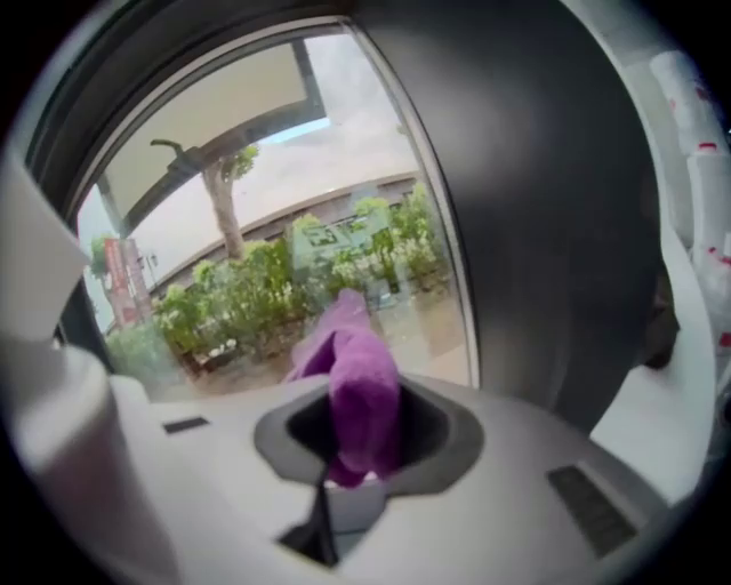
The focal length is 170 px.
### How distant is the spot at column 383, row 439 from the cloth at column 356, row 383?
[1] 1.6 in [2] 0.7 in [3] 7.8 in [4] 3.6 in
1

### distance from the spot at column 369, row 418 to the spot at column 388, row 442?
1.0 in.

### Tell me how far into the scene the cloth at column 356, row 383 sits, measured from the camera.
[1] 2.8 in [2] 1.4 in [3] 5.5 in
1

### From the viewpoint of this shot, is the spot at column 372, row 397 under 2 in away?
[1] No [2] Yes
1

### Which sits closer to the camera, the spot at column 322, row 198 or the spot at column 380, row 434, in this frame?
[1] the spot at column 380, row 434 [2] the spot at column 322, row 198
1

